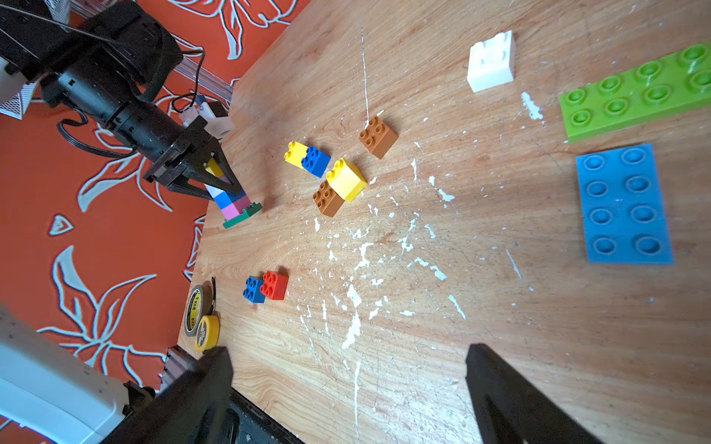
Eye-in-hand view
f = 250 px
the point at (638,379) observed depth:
13.1 centimetres
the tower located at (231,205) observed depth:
37.9 centimetres
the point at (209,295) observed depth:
52.6 centimetres
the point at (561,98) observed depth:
17.7 centimetres
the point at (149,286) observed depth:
62.0 centimetres
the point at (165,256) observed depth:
65.2 centimetres
